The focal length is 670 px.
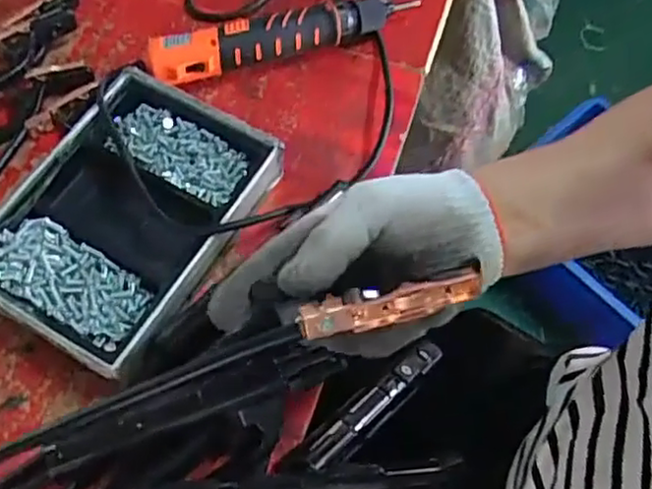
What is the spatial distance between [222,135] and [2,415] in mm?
271

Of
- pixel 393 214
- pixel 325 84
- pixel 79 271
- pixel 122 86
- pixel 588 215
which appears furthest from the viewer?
pixel 325 84

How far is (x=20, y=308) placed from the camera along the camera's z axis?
0.452 meters

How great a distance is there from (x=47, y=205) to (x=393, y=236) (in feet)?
0.923

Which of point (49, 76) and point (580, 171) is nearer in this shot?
point (580, 171)

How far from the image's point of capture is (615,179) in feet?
1.410

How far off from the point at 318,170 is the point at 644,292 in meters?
0.290

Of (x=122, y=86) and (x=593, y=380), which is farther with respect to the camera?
(x=122, y=86)

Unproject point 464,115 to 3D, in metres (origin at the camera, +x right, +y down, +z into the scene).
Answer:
(0.232, -0.220, 1.173)

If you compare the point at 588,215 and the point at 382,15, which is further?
the point at 382,15

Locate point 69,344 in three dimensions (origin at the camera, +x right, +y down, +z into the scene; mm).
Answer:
(-175, 68, 442)

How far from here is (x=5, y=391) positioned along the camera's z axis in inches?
18.05

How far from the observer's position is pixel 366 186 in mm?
386

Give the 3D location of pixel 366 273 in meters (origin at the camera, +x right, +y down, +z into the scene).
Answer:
(0.020, 0.015, 0.363)

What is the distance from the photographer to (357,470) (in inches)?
16.73

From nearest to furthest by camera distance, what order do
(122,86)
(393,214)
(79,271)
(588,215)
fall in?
(393,214) → (588,215) → (79,271) → (122,86)

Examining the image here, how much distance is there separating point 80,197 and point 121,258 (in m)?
0.062

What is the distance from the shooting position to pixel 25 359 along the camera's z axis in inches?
18.64

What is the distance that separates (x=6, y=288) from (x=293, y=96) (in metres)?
0.297

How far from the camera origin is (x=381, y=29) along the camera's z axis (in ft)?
2.124

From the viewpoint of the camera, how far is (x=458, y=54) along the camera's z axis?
1122 mm

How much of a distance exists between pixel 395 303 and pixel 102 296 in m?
0.238

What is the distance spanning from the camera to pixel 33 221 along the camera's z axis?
486 mm
